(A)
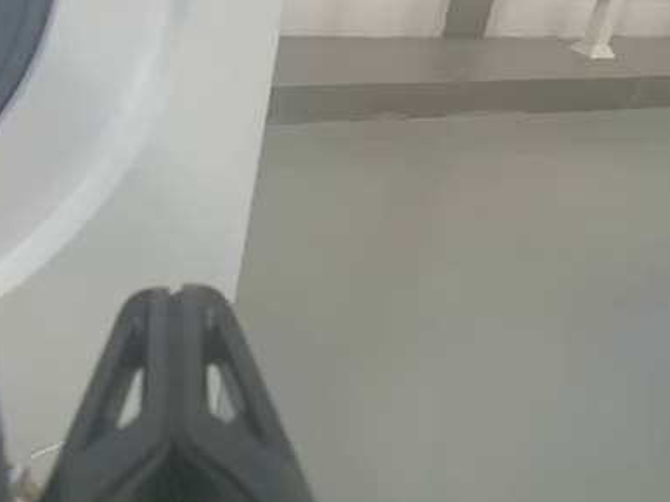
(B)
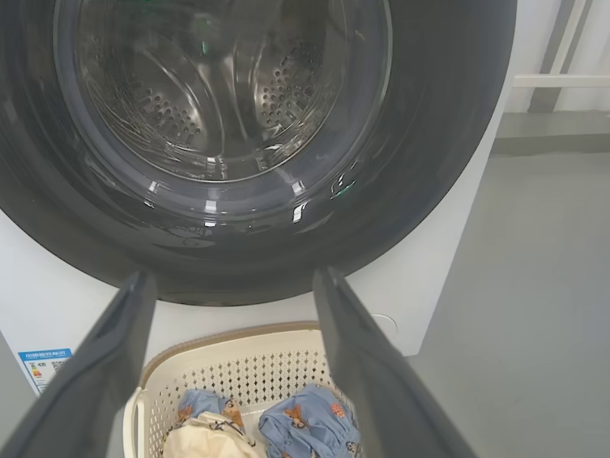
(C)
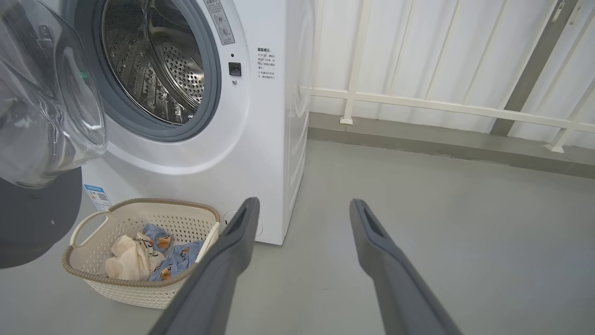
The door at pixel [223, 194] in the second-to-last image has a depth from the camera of 43.8 centimetres.
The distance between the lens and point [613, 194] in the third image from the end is 139.1 centimetres.
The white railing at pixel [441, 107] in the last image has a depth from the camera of 111.9 centimetres.
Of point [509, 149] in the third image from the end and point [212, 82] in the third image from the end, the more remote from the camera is point [509, 149] in the third image from the end.
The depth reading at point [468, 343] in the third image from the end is 97.2 centimetres.
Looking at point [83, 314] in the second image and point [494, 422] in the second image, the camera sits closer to point [83, 314] in the second image.
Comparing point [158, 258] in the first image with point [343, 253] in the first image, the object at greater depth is point [343, 253] in the first image.
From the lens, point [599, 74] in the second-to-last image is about 139.8 centimetres away.
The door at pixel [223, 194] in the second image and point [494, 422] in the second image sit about 48.3 centimetres from each other.
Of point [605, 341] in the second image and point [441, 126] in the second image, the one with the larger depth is point [605, 341] in the second image.
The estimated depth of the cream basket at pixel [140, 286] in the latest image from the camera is 38.0 centimetres.
